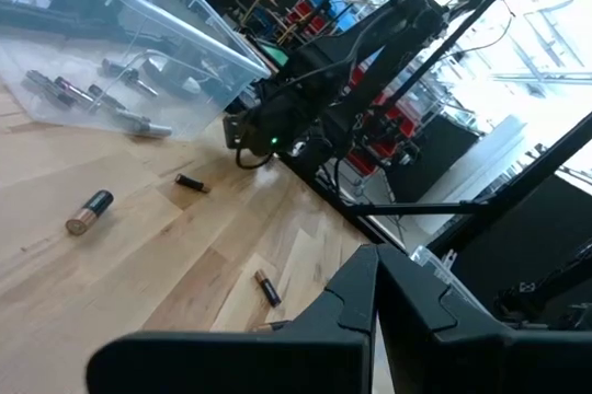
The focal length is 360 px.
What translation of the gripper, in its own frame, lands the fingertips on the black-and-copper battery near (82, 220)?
left 21.3 centimetres, down 5.1 centimetres and forward 15.0 centimetres

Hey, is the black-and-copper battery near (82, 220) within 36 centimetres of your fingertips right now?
yes

